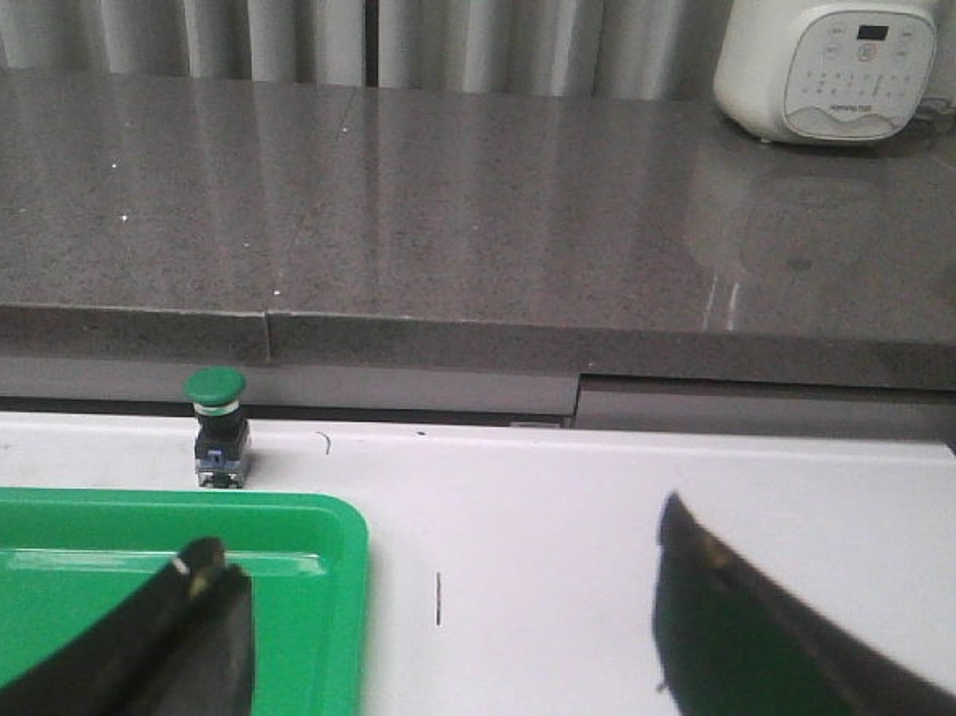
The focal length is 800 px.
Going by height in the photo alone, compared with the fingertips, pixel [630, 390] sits higher.
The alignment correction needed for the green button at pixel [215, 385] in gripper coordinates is 14.4 cm to the left and 11.7 cm down.
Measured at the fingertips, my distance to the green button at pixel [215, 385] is 41.8 cm.
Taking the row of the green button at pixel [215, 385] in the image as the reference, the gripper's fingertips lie below it.
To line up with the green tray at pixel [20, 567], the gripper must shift left.
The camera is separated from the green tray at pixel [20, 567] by 47.1 cm.
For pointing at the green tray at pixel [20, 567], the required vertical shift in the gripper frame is down.
